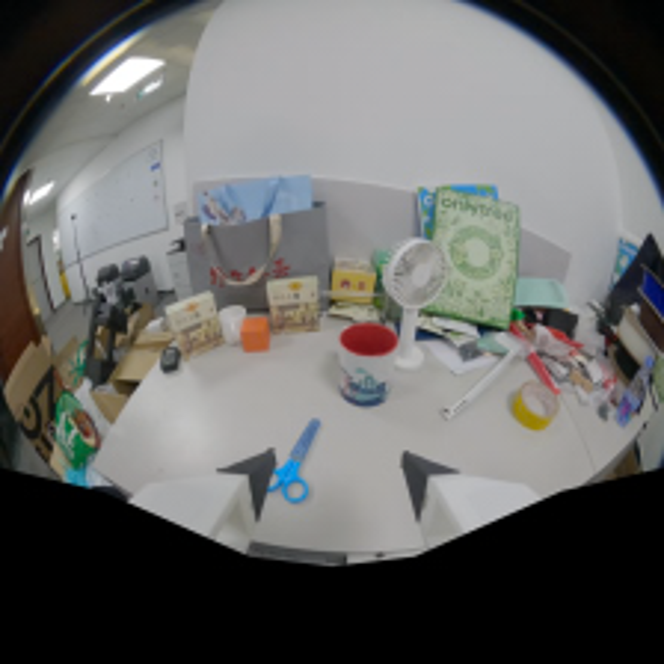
### Tell me the x, y and z of the cup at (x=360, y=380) as seen from the camera, in inches, with x forward, y right, z down.
(13.2, 1.5, 2.4)

